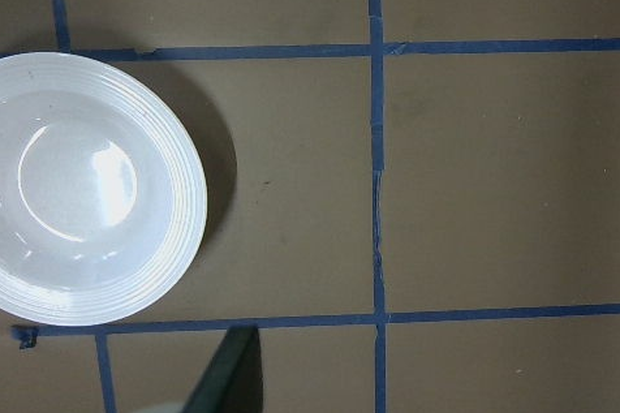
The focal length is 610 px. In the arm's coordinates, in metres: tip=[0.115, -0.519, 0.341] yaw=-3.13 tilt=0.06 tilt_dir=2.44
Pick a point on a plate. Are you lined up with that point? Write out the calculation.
Plate: at (171, 197)
Spot straight below the gripper: (391, 124)
Gap right in the picture ≈ -0.177 m
Gap up in the picture ≈ -0.049 m
Picture right, in the arm's axes = (cos(yaw), sin(yaw)) = (cos(-3.13), sin(-3.13)) = (-1.000, -0.012)
Picture up, in the arm's axes = (-sin(yaw), cos(yaw)) = (0.012, -1.000)
Move = gap right × picture right + gap up × picture up = -0.177 × (-1.000, -0.012) + (-0.049) × (0.012, -1.000) = (0.176, 0.051) m
Goal = tip + move = (0.115, -0.519) + (0.176, 0.051) = (0.291, -0.468) m
Length of the move = √(0.176² + 0.051²) = 0.183 m
Lined up (within 0.02 m)? 0.183 ≥ 0.02, so no
